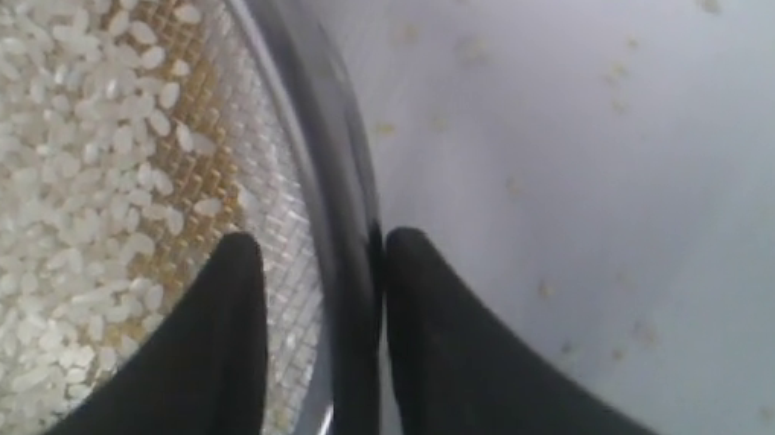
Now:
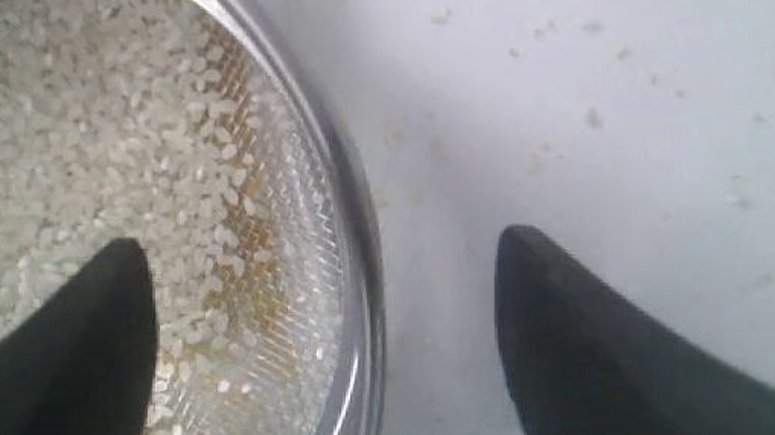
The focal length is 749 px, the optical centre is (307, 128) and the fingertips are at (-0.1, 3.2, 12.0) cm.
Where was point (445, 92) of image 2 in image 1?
out of view
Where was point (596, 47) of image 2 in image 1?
out of view
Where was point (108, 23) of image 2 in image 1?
out of view
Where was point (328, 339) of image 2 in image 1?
[302, 324]
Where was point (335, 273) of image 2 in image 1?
[310, 232]
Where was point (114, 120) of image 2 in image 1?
out of view
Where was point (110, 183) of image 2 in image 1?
out of view
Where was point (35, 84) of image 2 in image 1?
out of view
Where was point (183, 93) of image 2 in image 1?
out of view
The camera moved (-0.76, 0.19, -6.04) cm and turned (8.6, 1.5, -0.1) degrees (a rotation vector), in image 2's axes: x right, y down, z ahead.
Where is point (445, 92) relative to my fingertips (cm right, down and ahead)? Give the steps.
In image 1: out of view, so can't triangulate
Depth by eye ≈ 19.2 cm
Right of the camera = (x - centre x) · depth / focal length = (445 - 307) · 19.2 / 749 = 3.5 cm
Down from the camera = (y - centre y) · depth / focal length = (92 - 128) · 19.2 / 749 = -0.9 cm
From the fingertips = (right, down, depth) - fingertips = (3.5, -0.9, 19.2) - (-0.1, 3.2, 12.0) = (3.6, -4.1, 7.2) cm
If I closed now, would that point be between the fingertips? no
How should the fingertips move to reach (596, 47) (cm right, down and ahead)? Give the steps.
In image 1: out of view, so can't triangulate
Depth by eye ≈ 18.6 cm
Right of the camera = (x - centre x) · depth / focal length = (596 - 307) · 18.6 / 749 = 7.2 cm
Down from the camera = (y - centre y) · depth / focal length = (47 - 128) · 18.6 / 749 = -2.0 cm
From the fingertips = (right, down, depth) - fingertips = (7.2, -2.0, 18.6) - (-0.1, 3.2, 12.0) = (7.3, -5.2, 6.6) cm
If I closed now, would that point be between the fingertips? no
